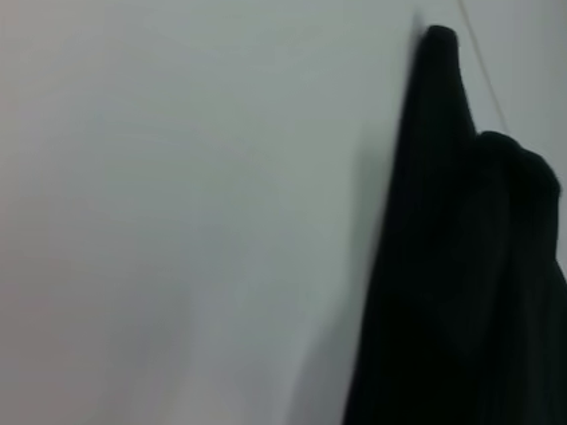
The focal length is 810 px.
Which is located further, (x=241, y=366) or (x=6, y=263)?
(x=241, y=366)

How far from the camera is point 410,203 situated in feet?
0.913

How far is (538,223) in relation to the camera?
29.2cm

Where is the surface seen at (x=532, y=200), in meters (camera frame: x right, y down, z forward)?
(0.089, -0.004, 0.296)

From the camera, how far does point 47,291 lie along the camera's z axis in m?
0.134

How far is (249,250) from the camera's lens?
0.628 feet

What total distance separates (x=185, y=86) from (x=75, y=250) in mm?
51

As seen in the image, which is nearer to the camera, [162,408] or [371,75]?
[162,408]

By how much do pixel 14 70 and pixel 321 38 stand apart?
126 mm

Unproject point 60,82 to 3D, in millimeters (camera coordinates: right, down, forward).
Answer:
(-39, -23, 143)

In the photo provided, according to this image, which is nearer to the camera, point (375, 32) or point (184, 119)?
point (184, 119)

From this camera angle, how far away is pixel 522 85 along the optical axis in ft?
1.553

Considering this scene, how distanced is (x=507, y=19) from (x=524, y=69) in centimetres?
3.6

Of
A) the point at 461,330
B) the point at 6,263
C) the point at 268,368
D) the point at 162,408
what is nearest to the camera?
the point at 6,263

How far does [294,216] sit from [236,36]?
1.91 inches

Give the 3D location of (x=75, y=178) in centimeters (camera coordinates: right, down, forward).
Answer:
(-3.6, -0.6, 14.3)

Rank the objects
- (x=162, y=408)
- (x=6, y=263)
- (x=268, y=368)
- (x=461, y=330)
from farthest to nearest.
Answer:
(x=461, y=330), (x=268, y=368), (x=162, y=408), (x=6, y=263)

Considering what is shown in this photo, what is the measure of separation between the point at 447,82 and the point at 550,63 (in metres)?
0.270

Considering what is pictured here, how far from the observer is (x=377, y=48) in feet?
0.926

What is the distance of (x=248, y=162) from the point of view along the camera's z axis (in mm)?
196

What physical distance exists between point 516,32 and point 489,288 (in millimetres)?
268

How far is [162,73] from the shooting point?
0.170 m

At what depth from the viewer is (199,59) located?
7.19 inches
